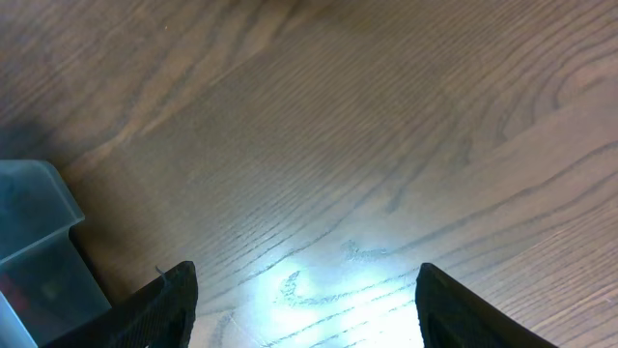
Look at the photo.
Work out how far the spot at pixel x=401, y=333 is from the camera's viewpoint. Approximately 11.7 inches.
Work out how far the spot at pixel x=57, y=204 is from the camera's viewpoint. Approximately 11.1 inches.
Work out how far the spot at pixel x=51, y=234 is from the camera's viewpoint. Approximately 10.8 inches.
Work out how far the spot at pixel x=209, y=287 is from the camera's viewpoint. Approximately 11.7 inches.
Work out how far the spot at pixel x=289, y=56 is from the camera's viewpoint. Approximately 10.4 inches.
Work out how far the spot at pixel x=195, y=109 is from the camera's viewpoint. Approximately 10.7 inches.
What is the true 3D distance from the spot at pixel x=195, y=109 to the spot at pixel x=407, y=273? Approximately 9.5 inches.
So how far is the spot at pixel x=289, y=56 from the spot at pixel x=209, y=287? Approximately 8.8 inches.
